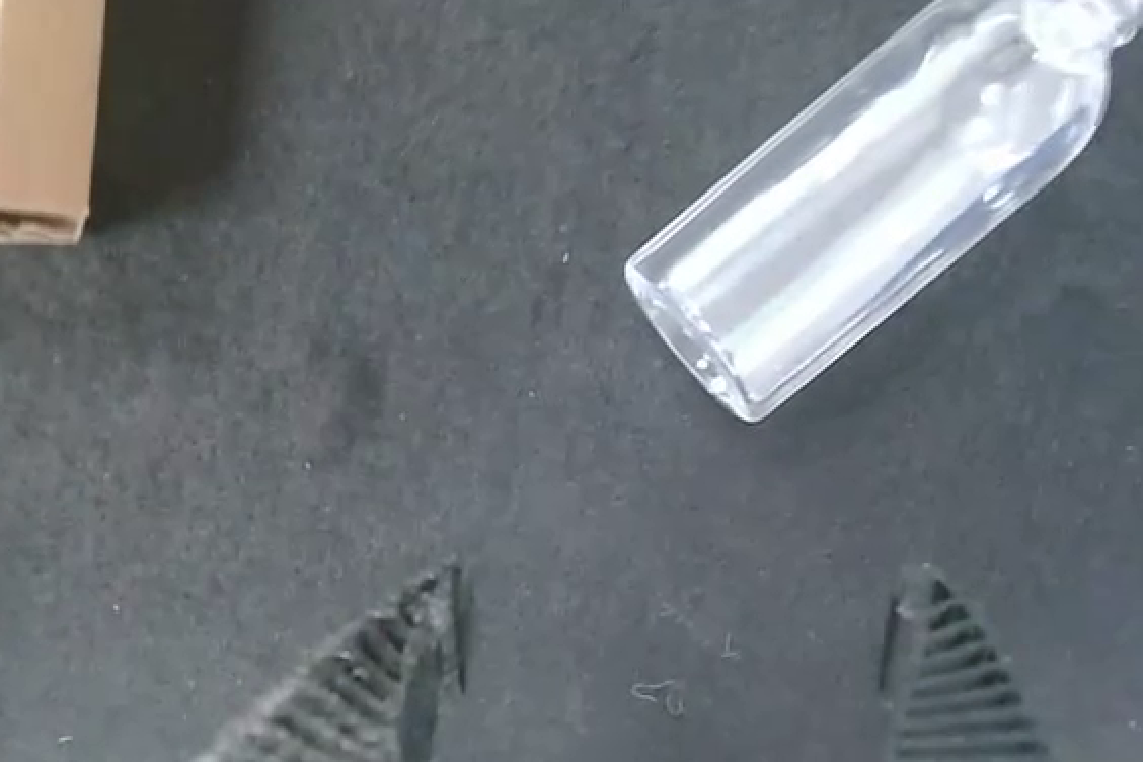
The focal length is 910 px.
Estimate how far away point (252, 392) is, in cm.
20.3
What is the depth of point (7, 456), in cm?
20.0
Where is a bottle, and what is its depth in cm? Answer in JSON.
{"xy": [971, 108], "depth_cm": 19.5}
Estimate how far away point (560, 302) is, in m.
0.206
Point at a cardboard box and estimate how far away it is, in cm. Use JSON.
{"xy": [3, 65], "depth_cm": 15.6}
